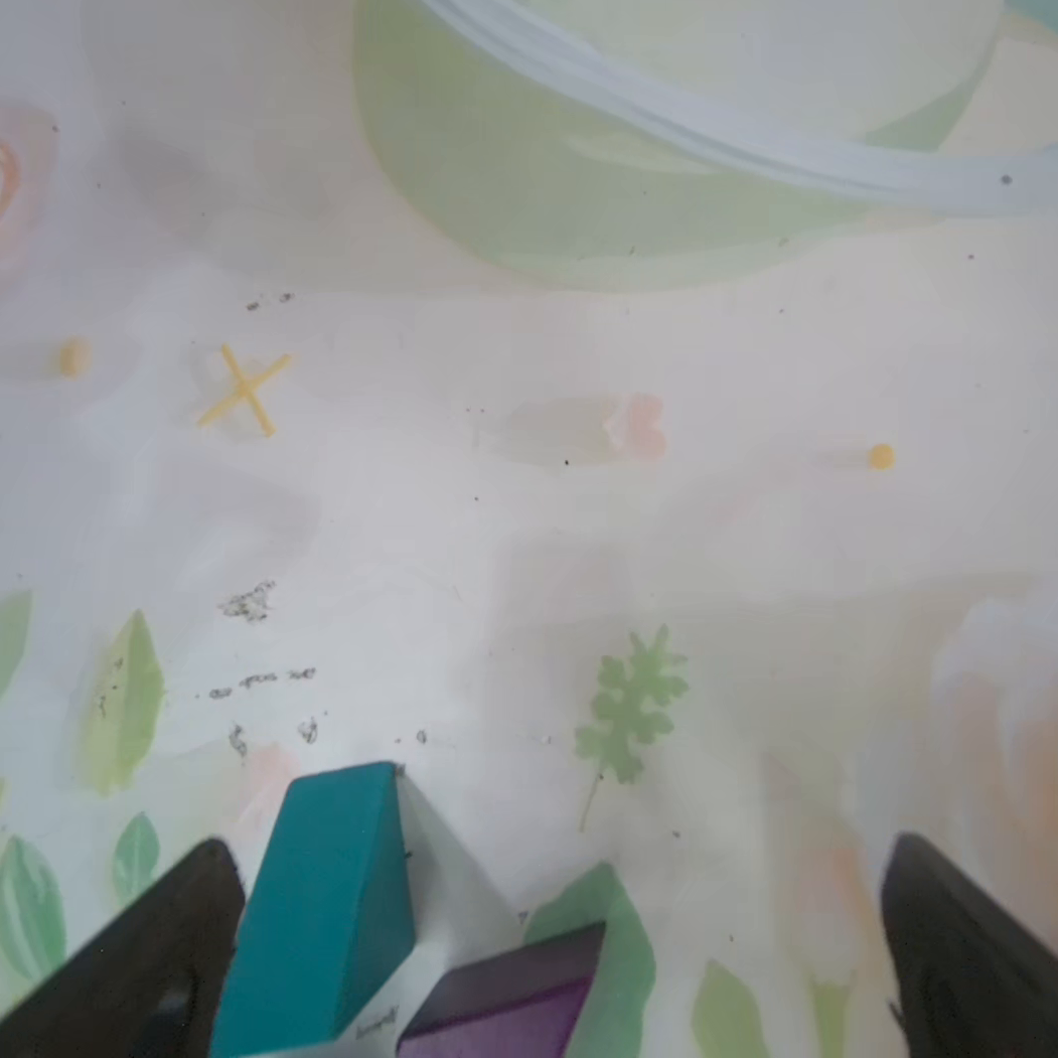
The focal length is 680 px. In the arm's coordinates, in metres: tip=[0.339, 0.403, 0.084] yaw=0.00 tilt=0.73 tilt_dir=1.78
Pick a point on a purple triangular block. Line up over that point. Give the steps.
Purple triangular block: pixel (511, 996)
Spot straight below the gripper: (615, 785)
Error right in the image ≈ -0.018 m
Error up in the image ≈ -0.033 m
Image right, in the arm's axes = (cos(yaw), sin(yaw)) = (cos(0.00), sin(0.00)) = (1.000, 0.000)
Image up, in the arm's axes = (-sin(yaw), cos(yaw)) = (0.000, 1.000)
Move = error right × image right + error up × image up = -0.018 × (1.000, 0.000) + (-0.033) × (0.000, 1.000) = (-0.018, -0.033) m
Target = tip + move = (0.339, 0.403) + (-0.018, -0.033) = (0.321, 0.370) m
Length of the move = √((-0.018)² + (-0.033)²) = 0.038 m
Lined up to begin with (within 0.02 m)? 0.038 ≥ 0.02, so no
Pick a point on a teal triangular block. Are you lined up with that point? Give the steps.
Teal triangular block: pixel (331, 897)
Spot straight below the gripper: (615, 785)
Error right in the image ≈ -0.058 m
Error up in the image ≈ -0.019 m
Image right, in the arm's axes = (cos(yaw), sin(yaw)) = (cos(0.00), sin(0.00)) = (1.000, 0.000)
Image up, in the arm's axes = (-sin(yaw), cos(yaw)) = (0.000, 1.000)
Move = error right × image right + error up × image up = -0.058 × (1.000, 0.000) + (-0.019) × (0.000, 1.000) = (-0.058, -0.019) m
Target = tip + move = (0.339, 0.403) + (-0.058, -0.019) = (0.281, 0.384) m
Length of the move = √((-0.058)² + (-0.019)²) = 0.061 m
Lined up (within 0.02 m)? 0.061 ≥ 0.02, so no
